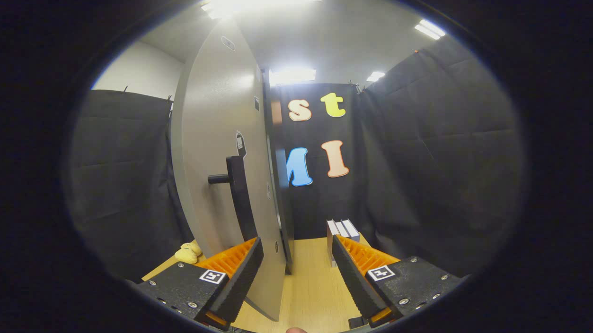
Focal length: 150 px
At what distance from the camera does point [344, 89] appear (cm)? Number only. 91.6
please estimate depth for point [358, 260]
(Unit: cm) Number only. 9.0
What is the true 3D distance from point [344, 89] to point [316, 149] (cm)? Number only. 55.3
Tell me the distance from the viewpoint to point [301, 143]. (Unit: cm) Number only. 91.1
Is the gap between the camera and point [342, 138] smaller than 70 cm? No.
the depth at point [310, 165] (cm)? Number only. 89.9
